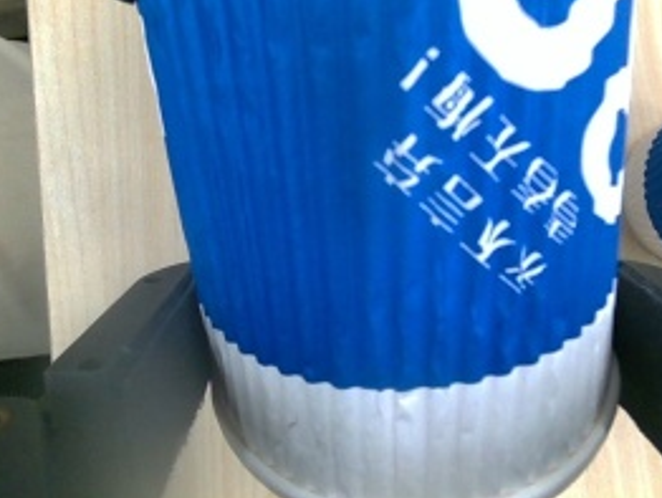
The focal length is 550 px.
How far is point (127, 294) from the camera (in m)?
0.083
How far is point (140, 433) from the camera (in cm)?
6.9
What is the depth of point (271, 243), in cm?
6.0
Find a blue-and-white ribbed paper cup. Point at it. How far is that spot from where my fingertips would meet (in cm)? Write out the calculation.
Where the fingertips would meet: at (398, 291), depth ≈ 11.2 cm
Blue-and-white ribbed paper cup: at (395, 92), depth ≈ 5.0 cm
Forward = object depth − fingertip depth = 5.0 − 11.2 = -6.2 cm
Right of the fingertips ≈ -0.5 cm
Down from the fingertips ≈ -2.2 cm
Total distance = √(forward² + right² + down²) = √((-6.2)² + (-0.5)² + (-2.2)²) = 6.6 cm
